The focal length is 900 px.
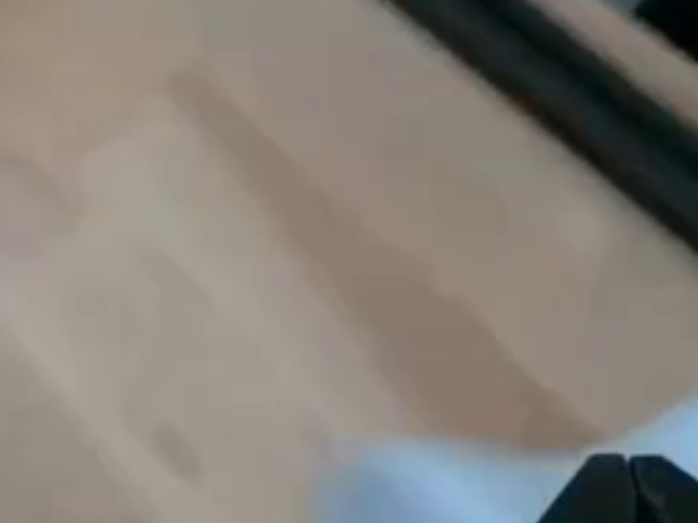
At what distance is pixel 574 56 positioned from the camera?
0.242m

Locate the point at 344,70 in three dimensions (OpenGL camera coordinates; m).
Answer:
(0.000, 0.055, -0.267)

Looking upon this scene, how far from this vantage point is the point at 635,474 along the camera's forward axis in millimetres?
91

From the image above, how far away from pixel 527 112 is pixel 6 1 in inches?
6.40

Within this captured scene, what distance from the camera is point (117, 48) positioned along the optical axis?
288 millimetres

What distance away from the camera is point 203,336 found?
9.65 inches

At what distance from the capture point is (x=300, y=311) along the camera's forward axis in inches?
9.52

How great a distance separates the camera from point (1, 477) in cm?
24.1

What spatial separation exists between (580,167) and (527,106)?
0.079 feet

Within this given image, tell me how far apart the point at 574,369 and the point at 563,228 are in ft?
0.128

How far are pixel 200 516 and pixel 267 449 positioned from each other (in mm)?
22

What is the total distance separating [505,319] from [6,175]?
0.147 metres

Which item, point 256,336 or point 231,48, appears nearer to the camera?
point 256,336

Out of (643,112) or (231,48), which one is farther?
(231,48)

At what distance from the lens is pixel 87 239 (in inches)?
10.36

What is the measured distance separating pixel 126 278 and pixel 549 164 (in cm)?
11.8

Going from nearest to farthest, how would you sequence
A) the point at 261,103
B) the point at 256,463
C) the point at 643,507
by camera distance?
the point at 643,507
the point at 256,463
the point at 261,103

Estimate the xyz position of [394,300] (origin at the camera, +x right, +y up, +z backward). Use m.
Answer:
(0.013, -0.010, -0.236)

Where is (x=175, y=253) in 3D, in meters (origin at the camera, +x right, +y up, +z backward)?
(-0.045, 0.002, -0.257)

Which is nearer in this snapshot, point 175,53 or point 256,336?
point 256,336

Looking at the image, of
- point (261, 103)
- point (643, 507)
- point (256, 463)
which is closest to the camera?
point (643, 507)

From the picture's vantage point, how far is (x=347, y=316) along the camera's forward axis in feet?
0.780

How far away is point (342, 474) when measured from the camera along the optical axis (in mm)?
219
